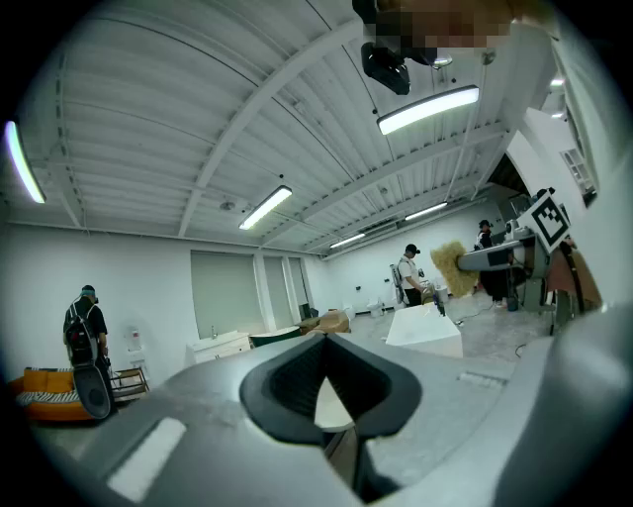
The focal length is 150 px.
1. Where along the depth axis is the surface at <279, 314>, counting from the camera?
150.2 inches
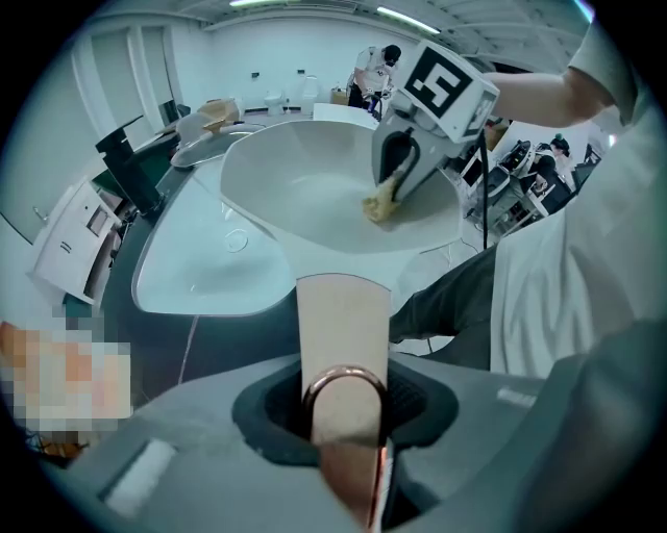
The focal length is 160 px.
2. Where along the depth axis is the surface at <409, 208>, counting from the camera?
8.5 inches
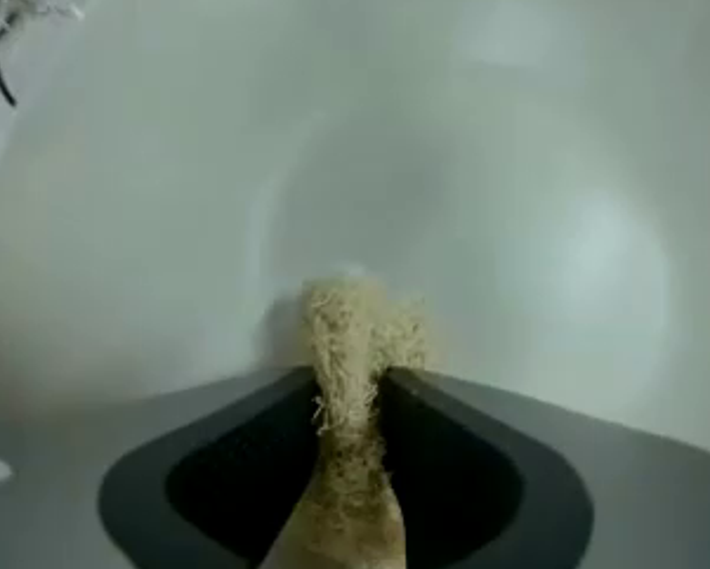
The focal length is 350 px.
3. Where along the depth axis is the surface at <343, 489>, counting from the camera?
4.6 inches
